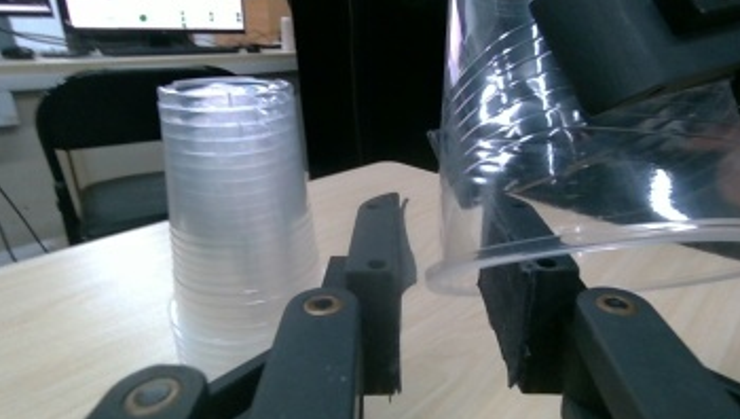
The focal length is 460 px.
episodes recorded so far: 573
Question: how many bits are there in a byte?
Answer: eight bits

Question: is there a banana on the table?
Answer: no, there's no banana on the table.

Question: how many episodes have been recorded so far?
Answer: 573 episodes

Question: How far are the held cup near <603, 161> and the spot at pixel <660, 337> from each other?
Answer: 3 cm

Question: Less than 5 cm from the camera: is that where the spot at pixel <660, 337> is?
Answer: No

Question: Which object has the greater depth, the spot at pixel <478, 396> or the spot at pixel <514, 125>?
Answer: The spot at pixel <478, 396>

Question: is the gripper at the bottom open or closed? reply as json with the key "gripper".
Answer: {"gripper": "open"}

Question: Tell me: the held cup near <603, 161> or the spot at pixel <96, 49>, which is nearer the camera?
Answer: The held cup near <603, 161>

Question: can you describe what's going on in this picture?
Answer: a stack of clear plastic cups stands on a pale wooden table, and more clear plastic is tilted over on the right near a black device. dark gripper fingers reach in from the bottom. behind the table there's a black chair and a desk with a lit screen.

